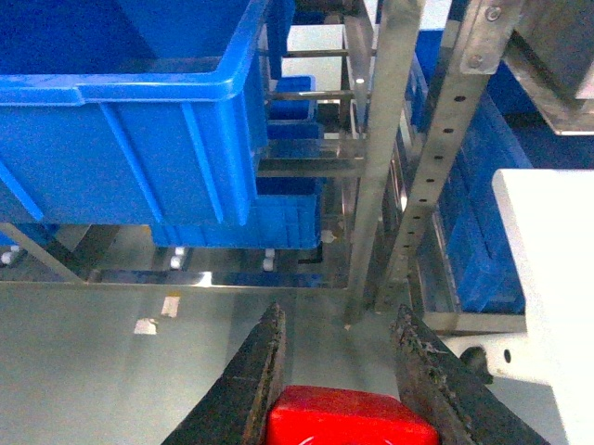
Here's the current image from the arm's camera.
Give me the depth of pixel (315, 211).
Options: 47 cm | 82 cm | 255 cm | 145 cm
82 cm

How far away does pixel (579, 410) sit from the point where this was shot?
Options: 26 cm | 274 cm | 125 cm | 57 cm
26 cm

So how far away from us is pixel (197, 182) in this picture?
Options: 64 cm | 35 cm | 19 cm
35 cm

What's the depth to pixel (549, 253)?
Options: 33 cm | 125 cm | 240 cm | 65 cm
33 cm

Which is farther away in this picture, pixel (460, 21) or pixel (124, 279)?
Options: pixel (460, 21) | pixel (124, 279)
pixel (124, 279)

